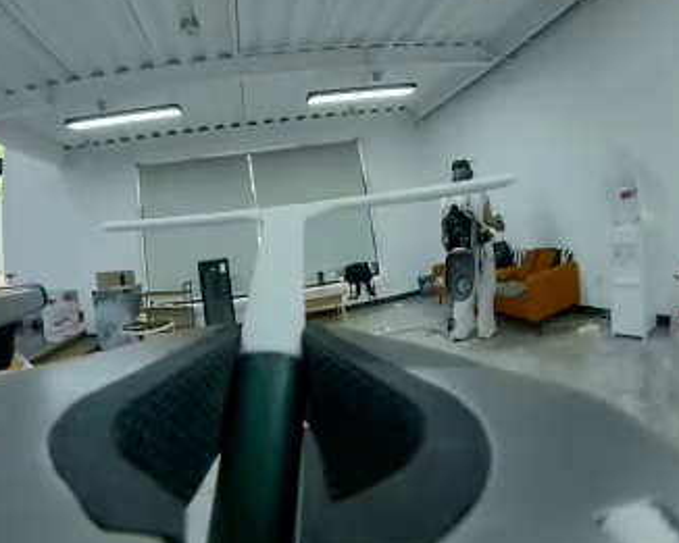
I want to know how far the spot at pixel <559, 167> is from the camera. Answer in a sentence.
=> The range from the camera to the spot at pixel <559, 167> is 298.3 cm.
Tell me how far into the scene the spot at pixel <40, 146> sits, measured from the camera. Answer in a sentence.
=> The camera is separated from the spot at pixel <40, 146> by 292.6 cm.
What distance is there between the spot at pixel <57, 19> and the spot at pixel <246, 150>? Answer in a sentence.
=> The estimated distance from the spot at pixel <246, 150> to the spot at pixel <57, 19> is 338.6 cm.
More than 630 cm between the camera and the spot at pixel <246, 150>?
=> no
